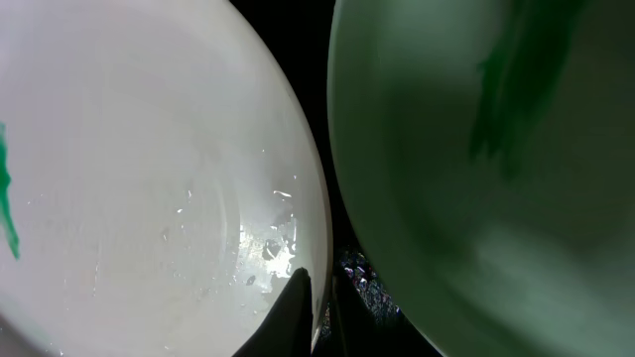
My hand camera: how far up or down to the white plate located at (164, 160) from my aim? up: 3.1 centimeters
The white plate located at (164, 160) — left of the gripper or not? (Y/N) Y
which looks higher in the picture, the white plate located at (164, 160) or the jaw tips the white plate located at (164, 160)
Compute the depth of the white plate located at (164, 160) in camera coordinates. around 10.8 centimeters
